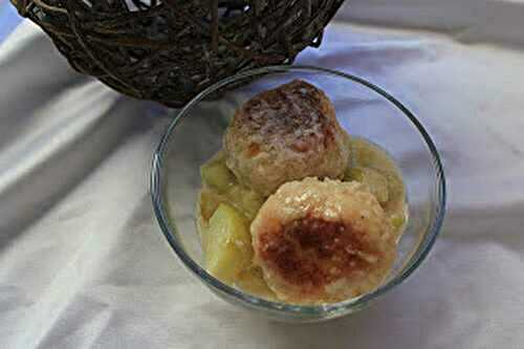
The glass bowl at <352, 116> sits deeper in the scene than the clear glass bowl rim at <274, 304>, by 10.2 cm.
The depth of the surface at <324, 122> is 54.2 cm.
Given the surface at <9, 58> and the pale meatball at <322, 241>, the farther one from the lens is the surface at <9, 58>.
